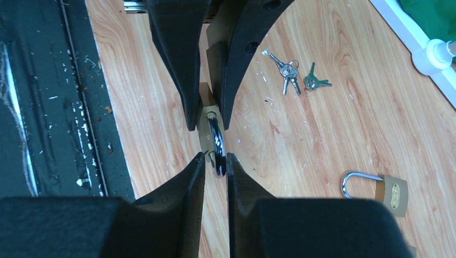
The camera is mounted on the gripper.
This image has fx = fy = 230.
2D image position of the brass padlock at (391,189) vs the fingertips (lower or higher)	Lower.
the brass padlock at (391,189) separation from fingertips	0.336 metres.
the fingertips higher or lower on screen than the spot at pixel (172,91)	Lower.
